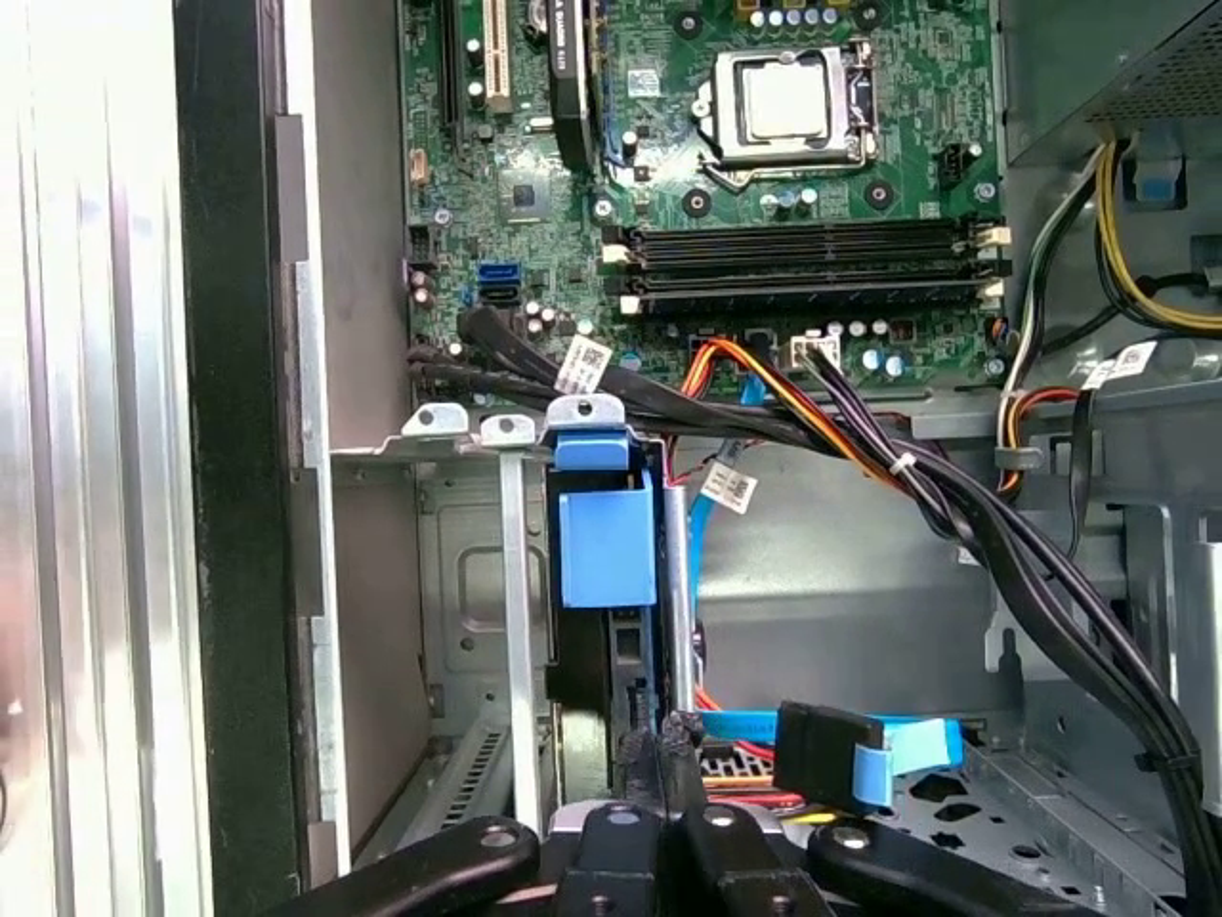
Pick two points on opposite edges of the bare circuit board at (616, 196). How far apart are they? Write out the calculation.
True span ≈ 24.3 cm
Edges: (409, 196), (999, 196)
Apparent span = 999 − 409 = 590 px
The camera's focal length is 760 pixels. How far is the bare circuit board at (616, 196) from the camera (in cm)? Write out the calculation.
Depth = focal length × true span / apparent span = 760 × 24.3 / 590 = 31.3 cm
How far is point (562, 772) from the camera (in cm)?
17.6
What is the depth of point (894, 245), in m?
0.30
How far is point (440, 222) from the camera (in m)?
0.31
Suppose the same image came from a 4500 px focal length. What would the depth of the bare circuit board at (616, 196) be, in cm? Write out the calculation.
Depth = focal length × true span / apparent span = 4500 × 24.3 / 590 = 185.3 cm
